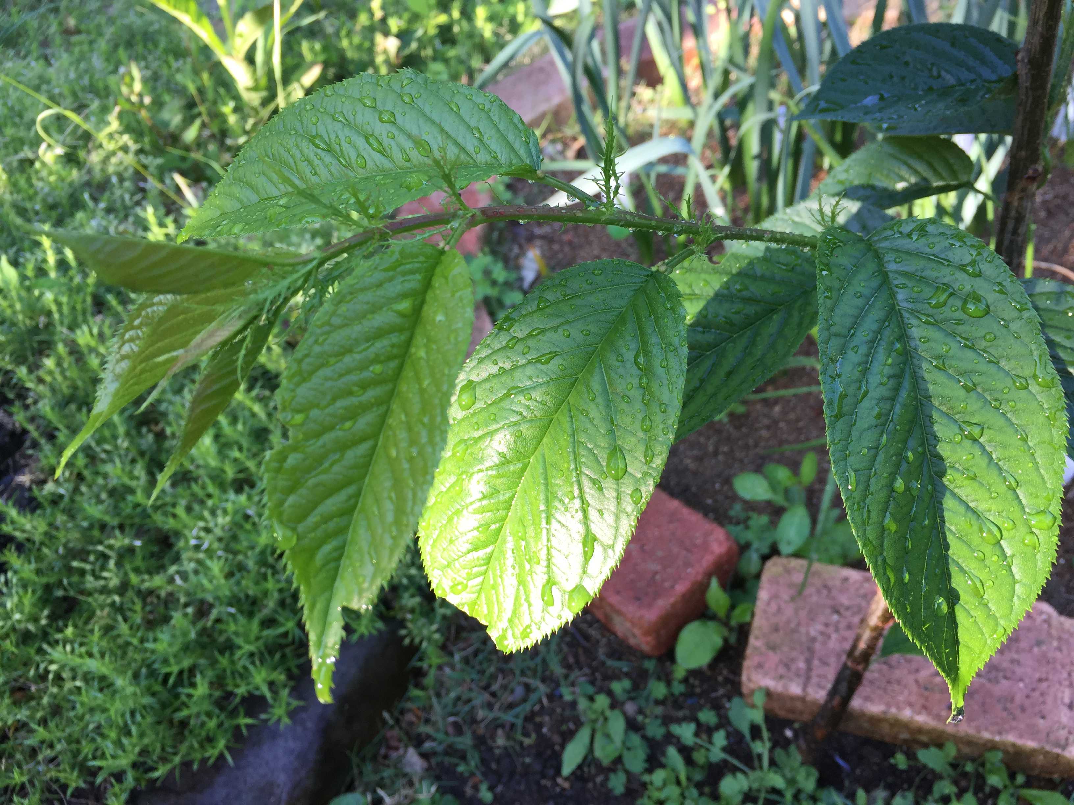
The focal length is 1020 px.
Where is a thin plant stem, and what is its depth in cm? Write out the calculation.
Location: (567, 217)
Endpoints: (309, 256), (812, 238)
Apparent size = √((812 - 309)² + (256 - 238)²) = 503 px
Real size ≈ 12.9 cm
Depth = focal length · real size / apparent size = 1020 · 12.9 / 503 = 26.2 cm
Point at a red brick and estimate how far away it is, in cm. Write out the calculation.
Location: (665, 575)
Endpoints: (624, 640), (702, 515)
Apparent size = √((702 - 624)² + (640 - 515)²) = 147 px
Real size ≈ 9.8 cm
Depth = focal length · real size / apparent size = 1020 · 9.8 / 147 = 68.0 cm
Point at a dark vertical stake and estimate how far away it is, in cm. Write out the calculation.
Location: (845, 678)
Endpoints: (805, 760), (886, 601)
Apparent size = √((886 - 805)² + (760 - 601)²) = 178 px
Real size ≈ 8.9 cm
Depth = focal length · real size / apparent size = 1020 · 8.9 / 178 = 51.0 cm
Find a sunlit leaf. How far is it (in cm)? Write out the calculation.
Location: (555, 447)
Endpoints: (481, 621), (633, 263)
Apparent size = √((633 - 481)² + (621 - 263)²) = 389 px
Real size ≈ 9.5 cm
Depth = focal length · real size / apparent size = 1020 · 9.5 / 389 = 24.9 cm
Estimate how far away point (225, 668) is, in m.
0.650
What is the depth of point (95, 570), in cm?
70.0
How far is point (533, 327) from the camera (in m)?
0.263
